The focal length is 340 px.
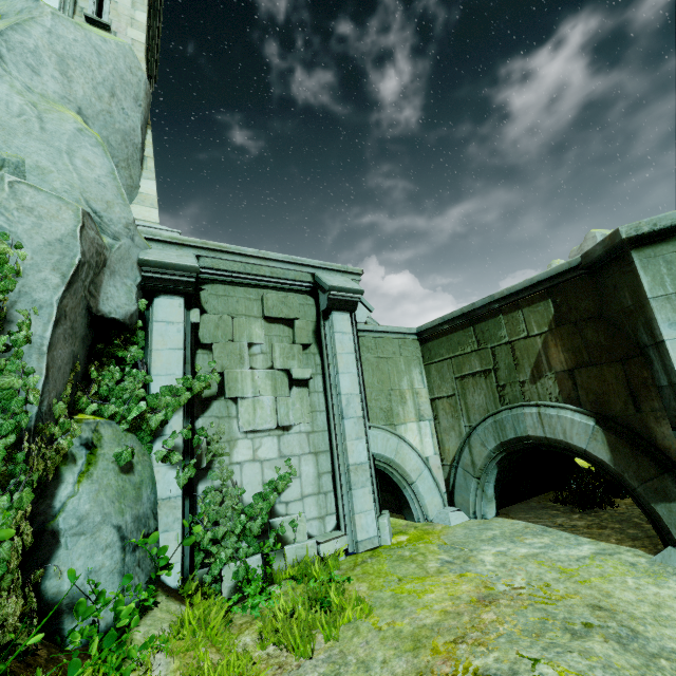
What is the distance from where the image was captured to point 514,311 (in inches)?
285

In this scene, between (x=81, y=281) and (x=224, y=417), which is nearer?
(x=81, y=281)

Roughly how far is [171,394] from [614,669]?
593 centimetres

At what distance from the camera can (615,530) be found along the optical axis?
20.2 ft

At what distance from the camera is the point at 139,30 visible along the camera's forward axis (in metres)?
8.27

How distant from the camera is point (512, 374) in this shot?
7211 mm

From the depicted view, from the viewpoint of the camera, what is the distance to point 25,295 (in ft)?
11.8

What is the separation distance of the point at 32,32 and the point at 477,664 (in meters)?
10.5

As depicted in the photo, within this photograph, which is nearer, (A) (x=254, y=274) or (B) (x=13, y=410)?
(B) (x=13, y=410)

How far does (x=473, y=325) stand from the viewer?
8094mm

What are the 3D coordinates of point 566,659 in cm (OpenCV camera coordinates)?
(202, 284, 298)

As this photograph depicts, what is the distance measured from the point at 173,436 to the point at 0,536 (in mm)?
2698

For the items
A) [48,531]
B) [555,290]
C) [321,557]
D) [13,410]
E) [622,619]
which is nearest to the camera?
[13,410]

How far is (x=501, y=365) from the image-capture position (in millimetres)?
7449

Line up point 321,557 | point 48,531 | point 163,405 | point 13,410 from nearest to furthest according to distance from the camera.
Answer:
1. point 13,410
2. point 48,531
3. point 163,405
4. point 321,557

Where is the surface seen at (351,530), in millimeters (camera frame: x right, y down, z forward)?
(253, 3689, 6469)

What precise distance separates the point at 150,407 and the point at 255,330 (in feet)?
7.84

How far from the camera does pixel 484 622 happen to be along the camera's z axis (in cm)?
390

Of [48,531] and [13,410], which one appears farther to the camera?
[48,531]

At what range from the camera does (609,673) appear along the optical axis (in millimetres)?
2863

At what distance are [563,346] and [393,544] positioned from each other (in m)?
5.06

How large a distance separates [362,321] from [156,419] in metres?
5.23

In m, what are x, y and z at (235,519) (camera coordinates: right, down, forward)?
(-1.73, 3.04, 5.67)
